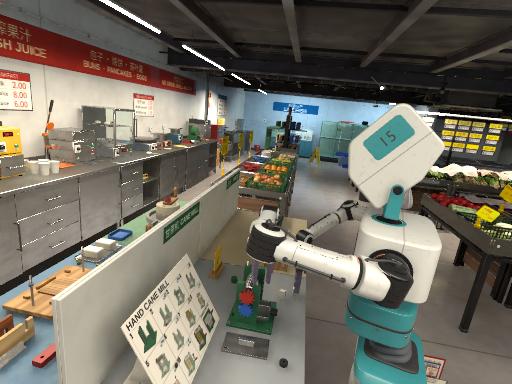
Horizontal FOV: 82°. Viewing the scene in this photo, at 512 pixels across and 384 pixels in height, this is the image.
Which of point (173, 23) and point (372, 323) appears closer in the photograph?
point (372, 323)

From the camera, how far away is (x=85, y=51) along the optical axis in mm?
3611

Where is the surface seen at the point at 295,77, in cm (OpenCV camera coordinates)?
(78.5, -227.5, 588.1)

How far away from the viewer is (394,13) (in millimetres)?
2869

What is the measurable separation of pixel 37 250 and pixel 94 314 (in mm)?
2283

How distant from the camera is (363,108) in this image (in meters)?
11.962

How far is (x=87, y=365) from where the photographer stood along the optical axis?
80.3cm

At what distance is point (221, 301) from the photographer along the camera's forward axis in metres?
1.303

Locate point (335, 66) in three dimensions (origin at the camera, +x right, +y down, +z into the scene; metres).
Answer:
(1.312, -2.070, 4.882)

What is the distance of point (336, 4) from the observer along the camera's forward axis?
2.738m

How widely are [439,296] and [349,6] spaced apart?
294.7 cm

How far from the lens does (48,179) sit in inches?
101.90

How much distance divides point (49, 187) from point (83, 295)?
2313mm

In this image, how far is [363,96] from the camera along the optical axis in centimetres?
883.7

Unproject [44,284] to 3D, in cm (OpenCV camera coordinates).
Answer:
(-88.2, 38.6, 123.4)

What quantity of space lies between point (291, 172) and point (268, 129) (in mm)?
2418

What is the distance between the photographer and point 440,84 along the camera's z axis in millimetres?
4703

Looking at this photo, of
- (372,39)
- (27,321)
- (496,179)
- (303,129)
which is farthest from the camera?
(303,129)

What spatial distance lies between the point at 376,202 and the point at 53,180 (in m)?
2.728

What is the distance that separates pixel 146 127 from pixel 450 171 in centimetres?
525.7

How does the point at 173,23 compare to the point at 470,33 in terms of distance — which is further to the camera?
the point at 173,23

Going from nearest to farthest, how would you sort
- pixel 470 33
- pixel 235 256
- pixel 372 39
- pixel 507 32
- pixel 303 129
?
pixel 235 256
pixel 507 32
pixel 470 33
pixel 372 39
pixel 303 129

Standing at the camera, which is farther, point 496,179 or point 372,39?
point 496,179
